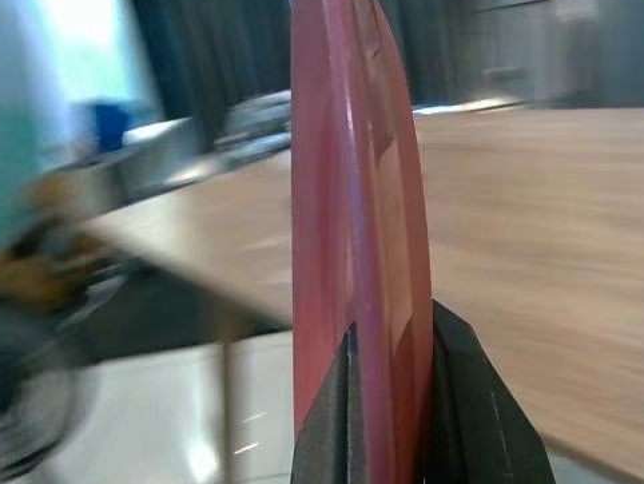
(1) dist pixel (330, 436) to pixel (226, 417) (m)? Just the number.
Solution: 0.784
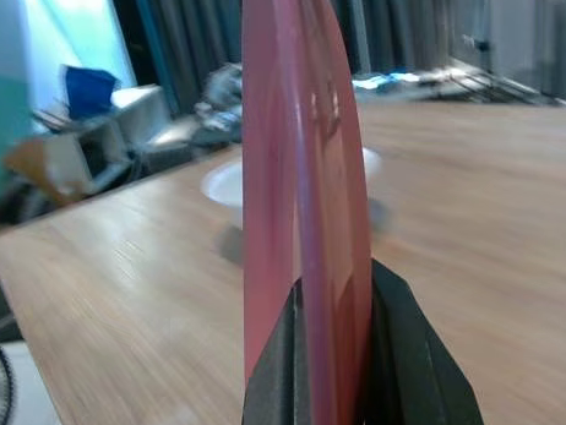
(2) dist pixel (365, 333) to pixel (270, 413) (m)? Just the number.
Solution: 0.019
